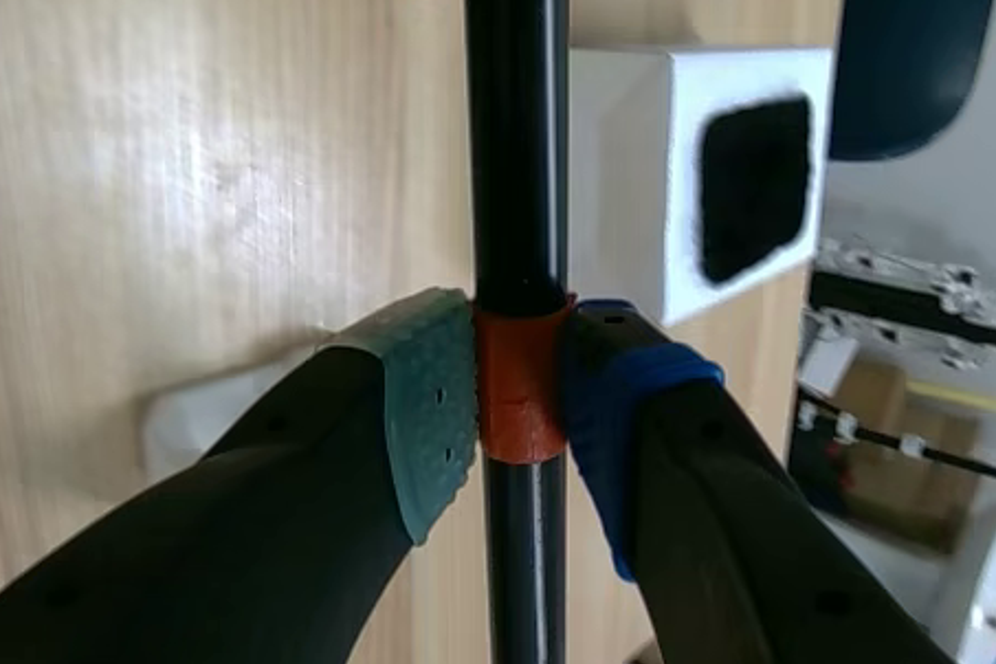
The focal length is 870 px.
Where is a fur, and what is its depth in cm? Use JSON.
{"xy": [753, 185], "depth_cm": 39.5}
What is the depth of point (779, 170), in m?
0.41
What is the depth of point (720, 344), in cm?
57.8
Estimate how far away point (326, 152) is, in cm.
30.8
